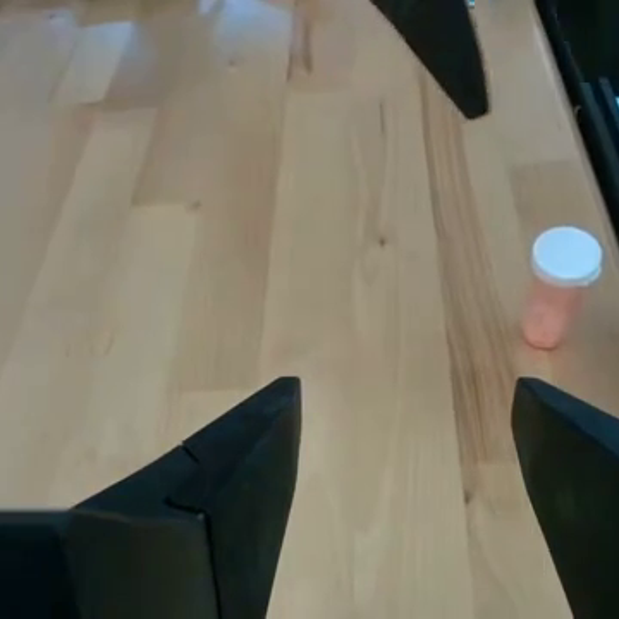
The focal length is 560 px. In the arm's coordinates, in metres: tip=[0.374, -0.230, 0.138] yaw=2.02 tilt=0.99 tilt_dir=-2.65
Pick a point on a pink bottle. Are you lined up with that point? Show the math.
Pink bottle: pixel (566, 251)
Going straight down, the gripper lands at: (405, 570)
Gap right in the picture ≈ 0.069 m
Gap up in the picture ≈ 0.102 m
Picture right, in the arm's axes = (cos(yaw), sin(yaw)) = (cos(2.02), sin(2.02)) = (-0.434, 0.901)
Picture up, in the arm's axes = (-sin(yaw), cos(yaw)) = (-0.901, -0.434)
Move = gap right × picture right + gap up × picture up = 0.069 × (-0.434, 0.901) + 0.102 × (-0.901, -0.434) = (-0.122, 0.018) m
Target = tip + move = (0.374, -0.230) + (-0.122, 0.018) = (0.252, -0.212) m
Length of the move = √((-0.122)² + 0.018²) = 0.123 m
Lined up (within 0.02 m)? 0.123 ≥ 0.02, so no
